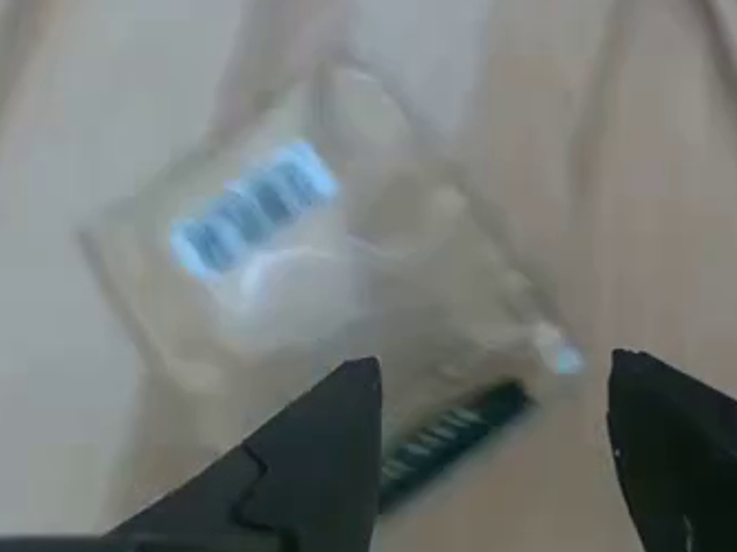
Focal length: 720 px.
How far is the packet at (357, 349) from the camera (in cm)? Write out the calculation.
True size: about 7.2 cm
Edges: (220, 146), (436, 465)
Size in the image = sqrt((436 - 220)^2 + (465 - 146)^2) = 385 px
Distance from the camera = focal length * true size / size in the image = 720 * 7.2 / 385 = 13.5 cm
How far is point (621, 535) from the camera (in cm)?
12.8
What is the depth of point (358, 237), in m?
0.135
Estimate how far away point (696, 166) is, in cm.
13.5
